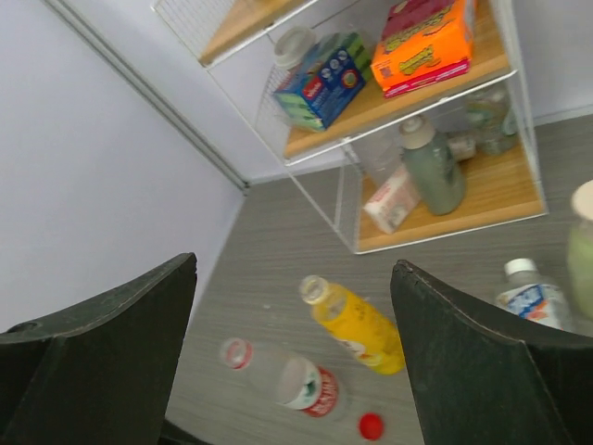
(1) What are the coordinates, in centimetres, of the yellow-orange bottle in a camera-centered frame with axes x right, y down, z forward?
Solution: 6.3, 11.4, 41.3
